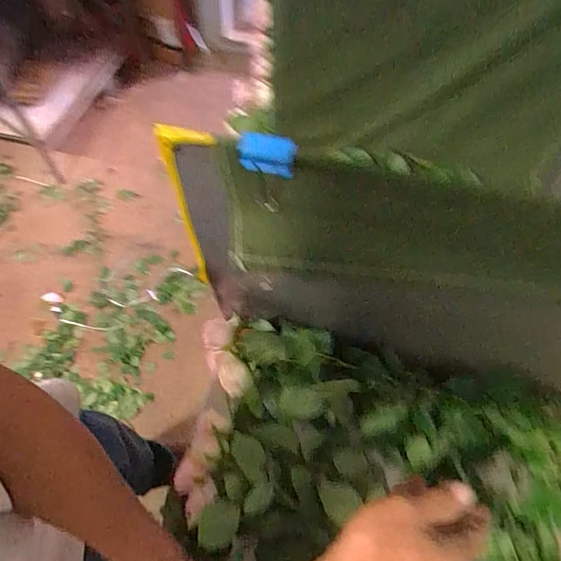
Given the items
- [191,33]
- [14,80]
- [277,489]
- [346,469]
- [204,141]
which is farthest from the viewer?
[191,33]

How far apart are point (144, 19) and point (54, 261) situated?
824mm

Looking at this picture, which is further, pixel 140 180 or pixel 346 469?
pixel 140 180

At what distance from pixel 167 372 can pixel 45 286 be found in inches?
19.67

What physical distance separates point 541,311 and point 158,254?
1.227 m

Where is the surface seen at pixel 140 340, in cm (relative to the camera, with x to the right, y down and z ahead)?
(-46.2, 19.9, 131.1)

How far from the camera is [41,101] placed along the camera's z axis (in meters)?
1.260

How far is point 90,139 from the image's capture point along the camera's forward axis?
4.957 ft

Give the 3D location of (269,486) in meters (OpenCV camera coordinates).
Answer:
(-0.013, 0.239, 0.462)

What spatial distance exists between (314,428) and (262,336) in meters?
0.132

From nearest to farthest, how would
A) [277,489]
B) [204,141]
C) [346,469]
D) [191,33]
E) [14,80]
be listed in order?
[204,141], [277,489], [346,469], [14,80], [191,33]

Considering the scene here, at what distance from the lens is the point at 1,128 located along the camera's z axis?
3.994 ft

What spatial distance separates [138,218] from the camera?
1.445 metres

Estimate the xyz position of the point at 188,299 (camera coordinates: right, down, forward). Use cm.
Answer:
(-31.9, 6.7, 137.2)

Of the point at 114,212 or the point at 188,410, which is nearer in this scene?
the point at 188,410

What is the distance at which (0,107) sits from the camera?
1.175m

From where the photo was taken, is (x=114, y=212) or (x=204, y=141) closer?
(x=204, y=141)

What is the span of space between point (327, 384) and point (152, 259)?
1074 millimetres

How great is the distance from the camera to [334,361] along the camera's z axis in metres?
0.491

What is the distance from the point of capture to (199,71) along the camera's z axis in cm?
165.7

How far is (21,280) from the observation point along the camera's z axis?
4.301ft

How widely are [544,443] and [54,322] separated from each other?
1.328m

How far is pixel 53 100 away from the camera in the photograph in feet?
4.178
